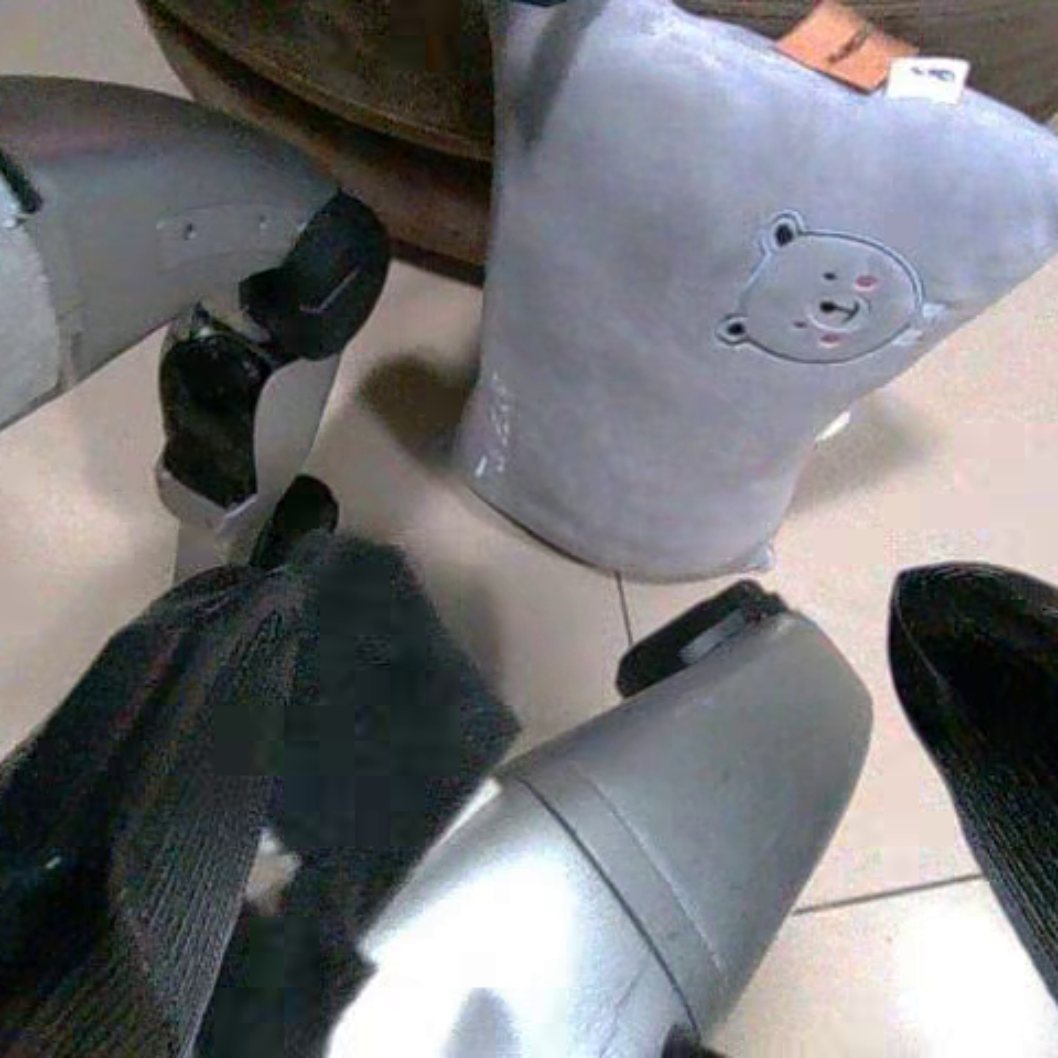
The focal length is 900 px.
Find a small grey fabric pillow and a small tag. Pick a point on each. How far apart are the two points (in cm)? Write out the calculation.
Small grey fabric pillow: at (739, 241), depth ≈ 39.0 cm
Small tag: at (915, 78), depth ≈ 36.0 cm
Gap in the image plane ≈ 8.6 cm
Depth gap = 39.0 - 36.0 = 3.0 cm
Distance = √(gap in the image plane² + depth gap²) = √(8.6² + 3.0²) = 9.1 cm
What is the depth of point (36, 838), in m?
0.058
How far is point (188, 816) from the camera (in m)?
0.071
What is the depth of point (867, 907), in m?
0.626
